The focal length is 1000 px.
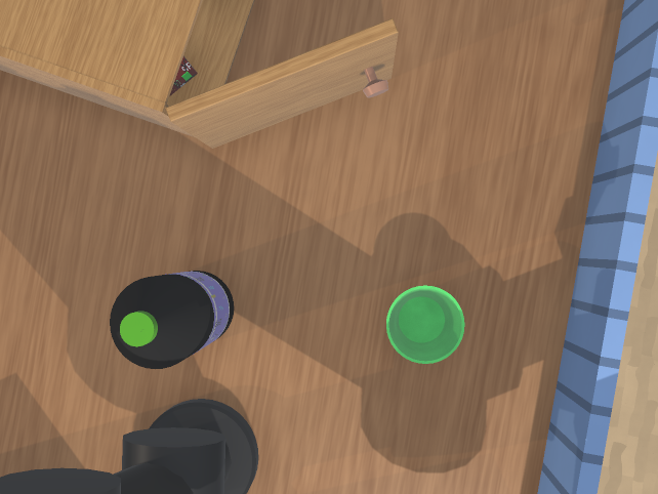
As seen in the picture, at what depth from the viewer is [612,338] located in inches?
38.95

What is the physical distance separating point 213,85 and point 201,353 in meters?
0.314

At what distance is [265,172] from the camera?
1.180 meters

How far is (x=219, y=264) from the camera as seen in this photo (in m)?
1.182

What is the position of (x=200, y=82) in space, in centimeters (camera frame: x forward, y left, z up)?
(117.5, 15.1, 19.3)

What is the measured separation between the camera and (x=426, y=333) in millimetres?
1170

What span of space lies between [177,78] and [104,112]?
4.38 inches

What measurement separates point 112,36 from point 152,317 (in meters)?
0.264

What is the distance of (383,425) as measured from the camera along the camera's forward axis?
1.175m

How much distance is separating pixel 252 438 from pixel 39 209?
1.210 ft

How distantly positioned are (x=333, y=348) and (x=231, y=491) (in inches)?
7.87

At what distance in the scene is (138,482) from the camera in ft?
2.948

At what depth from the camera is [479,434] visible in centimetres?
117.1

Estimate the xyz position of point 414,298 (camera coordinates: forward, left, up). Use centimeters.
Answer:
(117.0, -10.0, -6.0)

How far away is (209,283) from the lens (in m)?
1.087

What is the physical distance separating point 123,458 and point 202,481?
0.270ft

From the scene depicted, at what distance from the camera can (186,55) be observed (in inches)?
46.27

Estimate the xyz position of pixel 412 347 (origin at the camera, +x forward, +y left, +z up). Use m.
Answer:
(1.140, -0.095, -0.114)
